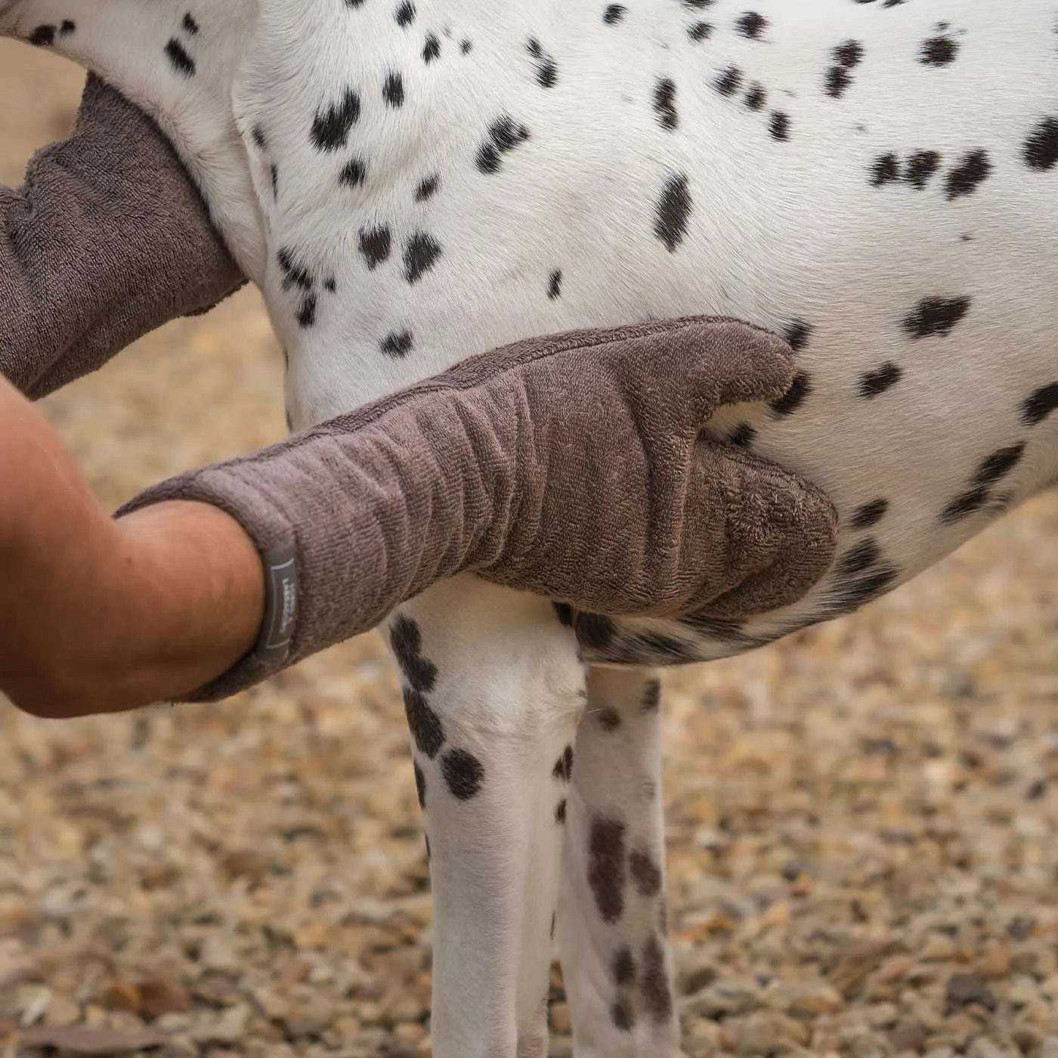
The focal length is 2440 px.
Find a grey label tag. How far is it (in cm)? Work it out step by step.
Pixel: (278, 604)
Edges: (272, 663), (285, 546)
Span in the image = sqrt((285 - 272)^2 + (663 - 546)^2) = 118 px
Real span ≈ 4.9 cm
Distance = focal length * real span / span in the image = 2440 * 4.9 / 118 = 101.3 cm
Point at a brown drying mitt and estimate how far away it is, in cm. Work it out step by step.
Pixel: (531, 487)
Edges: (119, 513), (812, 487)
Span in the image = sqrt((812 - 119)^2 + (513 - 487)^2) = 693 px
Real span ≈ 33.0 cm
Distance = focal length * real span / span in the image = 2440 * 33.0 / 693 = 116.2 cm
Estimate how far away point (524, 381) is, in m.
1.148
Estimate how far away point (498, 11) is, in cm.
122.7
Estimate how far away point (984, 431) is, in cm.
127.8
